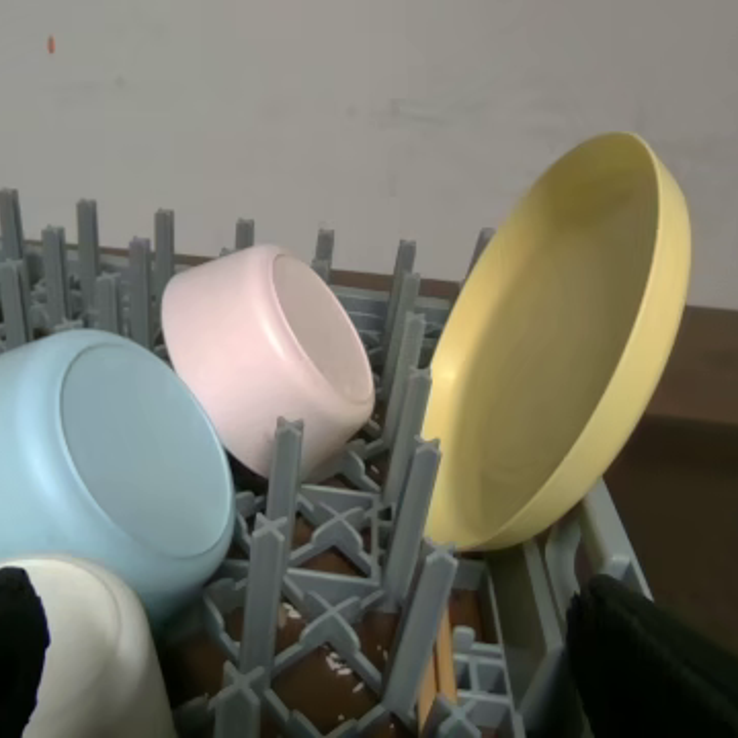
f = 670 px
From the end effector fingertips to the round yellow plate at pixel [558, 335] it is 23.7 cm.
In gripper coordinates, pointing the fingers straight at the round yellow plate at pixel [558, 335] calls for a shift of 11.3 cm to the right and 4.5 cm down.
